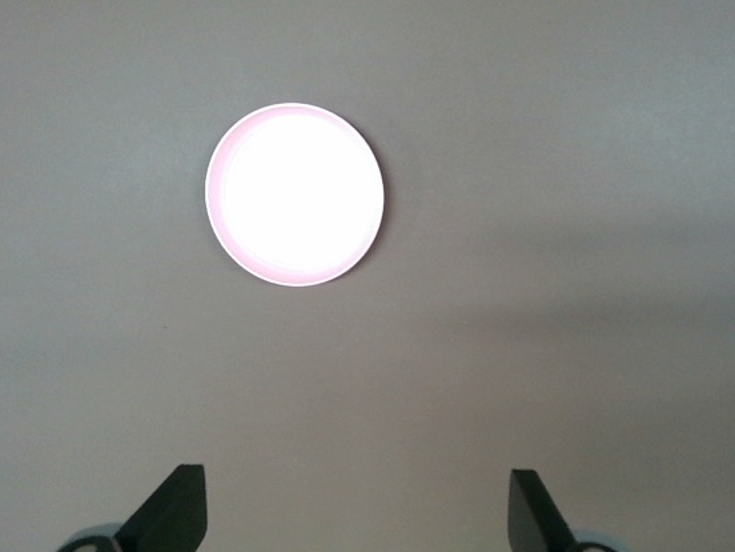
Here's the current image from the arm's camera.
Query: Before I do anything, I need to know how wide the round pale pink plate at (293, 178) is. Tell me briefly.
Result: Just about 19.5 centimetres.
